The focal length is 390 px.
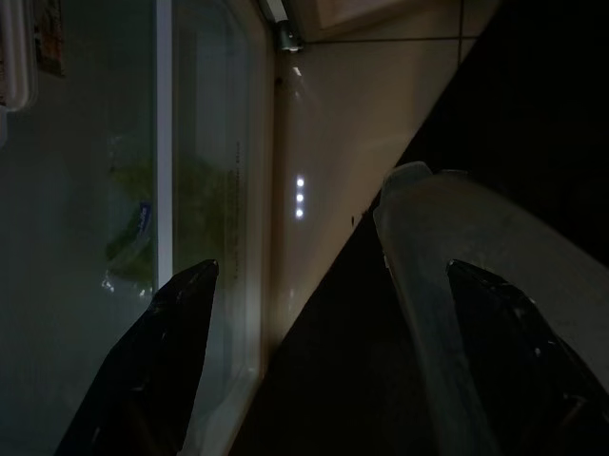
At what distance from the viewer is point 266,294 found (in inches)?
23.88

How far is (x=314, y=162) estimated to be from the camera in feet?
2.002

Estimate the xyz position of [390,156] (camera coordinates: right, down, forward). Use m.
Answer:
(0.126, -0.106, 0.595)

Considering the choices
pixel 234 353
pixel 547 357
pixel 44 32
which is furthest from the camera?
pixel 234 353

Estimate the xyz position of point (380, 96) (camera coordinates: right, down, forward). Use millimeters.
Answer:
(111, -199, 599)

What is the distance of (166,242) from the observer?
1.039ft

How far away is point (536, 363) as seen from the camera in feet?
0.242

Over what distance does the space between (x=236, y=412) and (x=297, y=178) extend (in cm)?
34.0

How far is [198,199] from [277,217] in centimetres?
22.5

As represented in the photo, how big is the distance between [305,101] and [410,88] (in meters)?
0.161

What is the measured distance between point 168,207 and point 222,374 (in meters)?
0.264

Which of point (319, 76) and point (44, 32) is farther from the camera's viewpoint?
point (319, 76)

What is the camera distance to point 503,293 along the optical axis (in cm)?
8.5

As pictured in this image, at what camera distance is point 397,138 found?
0.595 m

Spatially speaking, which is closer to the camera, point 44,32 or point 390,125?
point 44,32

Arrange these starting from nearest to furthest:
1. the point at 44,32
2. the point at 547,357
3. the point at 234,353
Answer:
the point at 547,357, the point at 44,32, the point at 234,353

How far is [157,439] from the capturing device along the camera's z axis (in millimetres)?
70

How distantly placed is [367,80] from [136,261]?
0.423 meters

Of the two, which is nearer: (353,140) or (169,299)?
(169,299)

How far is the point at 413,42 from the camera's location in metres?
0.590

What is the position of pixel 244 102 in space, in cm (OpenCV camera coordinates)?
(-8.3, -16.3, 51.2)

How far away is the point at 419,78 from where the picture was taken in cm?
59.1

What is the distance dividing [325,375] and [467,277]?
0.535 metres
